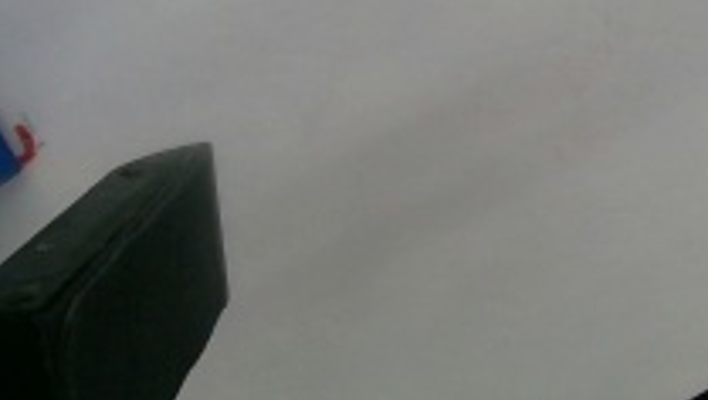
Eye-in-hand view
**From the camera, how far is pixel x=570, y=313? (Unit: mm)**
That's 197 millimetres.

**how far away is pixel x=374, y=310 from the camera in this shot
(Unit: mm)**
It's about 201 millimetres away.

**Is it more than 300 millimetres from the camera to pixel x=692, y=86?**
No

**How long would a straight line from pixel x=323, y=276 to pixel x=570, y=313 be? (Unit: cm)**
6.7 centimetres

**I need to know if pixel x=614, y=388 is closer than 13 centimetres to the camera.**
No

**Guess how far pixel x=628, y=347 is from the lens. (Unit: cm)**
That's 19.7 centimetres.

